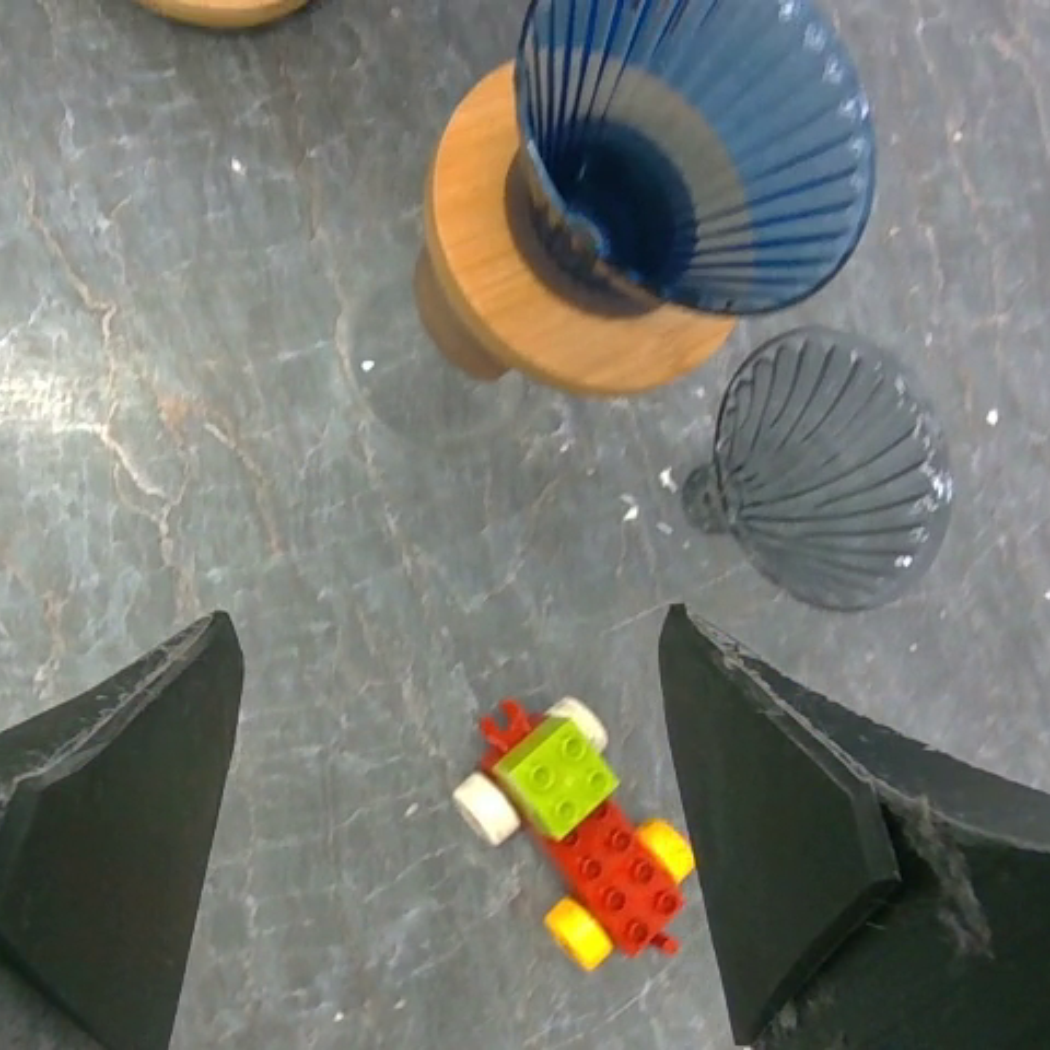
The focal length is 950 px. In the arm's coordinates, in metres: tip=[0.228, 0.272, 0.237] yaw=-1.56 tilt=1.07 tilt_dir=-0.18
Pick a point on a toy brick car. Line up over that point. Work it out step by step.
Toy brick car: at (543, 782)
Spot straight below the gripper: (256, 658)
Gap right in the picture ≈ 0.097 m
Gap up in the picture ≈ -0.045 m
Picture right, in the arm's axes = (cos(yaw), sin(yaw)) = (cos(-1.56), sin(-1.56)) = (0.011, -1.000)
Picture up, in the arm's axes = (-sin(yaw), cos(yaw)) = (1.000, 0.011)
Move = gap right × picture right + gap up × picture up = 0.097 × (0.011, -1.000) + (-0.045) × (1.000, 0.011) = (-0.044, -0.097) m
Goal = tip + move = (0.228, 0.272) + (-0.044, -0.097) = (0.184, 0.175) m
Distance to move = √((-0.044)² + (-0.097)²) = 0.107 m
Lined up before moving (within 0.02 m)? 0.107 ≥ 0.02, so no
